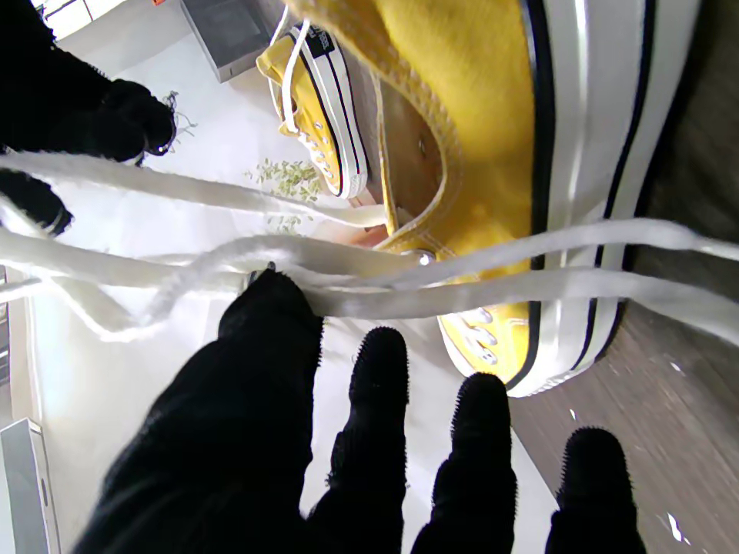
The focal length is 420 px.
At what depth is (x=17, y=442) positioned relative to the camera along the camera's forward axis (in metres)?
0.527

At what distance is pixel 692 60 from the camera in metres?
0.084

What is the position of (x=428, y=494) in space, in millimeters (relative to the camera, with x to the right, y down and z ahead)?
(62, 230, 435)

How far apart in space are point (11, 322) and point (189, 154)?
36.1 centimetres

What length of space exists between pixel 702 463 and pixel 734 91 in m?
0.122

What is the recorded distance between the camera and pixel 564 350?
157mm

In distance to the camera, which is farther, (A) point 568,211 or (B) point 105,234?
(B) point 105,234

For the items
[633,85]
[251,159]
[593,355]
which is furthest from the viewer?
[251,159]

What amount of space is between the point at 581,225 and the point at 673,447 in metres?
0.111

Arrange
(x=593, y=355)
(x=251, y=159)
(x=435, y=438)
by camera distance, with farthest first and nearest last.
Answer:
(x=251, y=159)
(x=435, y=438)
(x=593, y=355)

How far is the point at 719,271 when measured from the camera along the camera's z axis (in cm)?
10.0

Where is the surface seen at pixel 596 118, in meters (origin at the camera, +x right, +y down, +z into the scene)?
(0.039, -0.027, 0.076)

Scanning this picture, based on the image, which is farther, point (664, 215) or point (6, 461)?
point (6, 461)

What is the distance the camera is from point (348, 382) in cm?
49.0

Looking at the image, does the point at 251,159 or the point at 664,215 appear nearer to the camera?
the point at 664,215

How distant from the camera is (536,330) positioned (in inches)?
5.86

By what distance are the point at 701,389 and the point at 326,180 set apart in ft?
1.551

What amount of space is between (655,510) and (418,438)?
285 mm

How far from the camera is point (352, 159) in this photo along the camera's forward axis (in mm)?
468

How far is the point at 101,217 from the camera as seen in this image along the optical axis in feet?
2.061

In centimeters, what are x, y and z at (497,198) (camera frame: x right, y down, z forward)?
(2.7, -1.6, 9.0)

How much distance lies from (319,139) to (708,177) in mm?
394

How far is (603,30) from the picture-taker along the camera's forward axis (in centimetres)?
6.6
